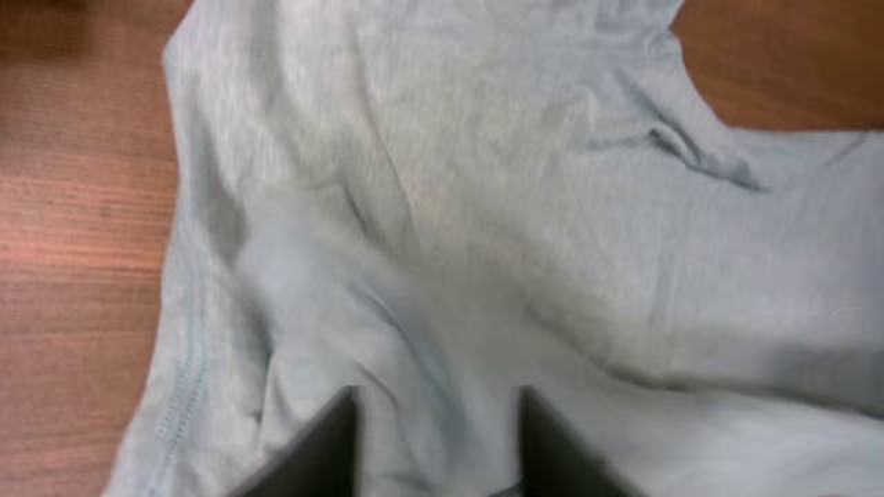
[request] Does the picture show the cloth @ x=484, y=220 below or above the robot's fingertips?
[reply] above
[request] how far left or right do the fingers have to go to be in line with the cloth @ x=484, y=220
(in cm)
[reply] 2.2 right
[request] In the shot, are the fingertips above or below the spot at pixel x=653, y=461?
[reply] above
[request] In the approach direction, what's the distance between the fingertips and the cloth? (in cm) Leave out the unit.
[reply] 14.4
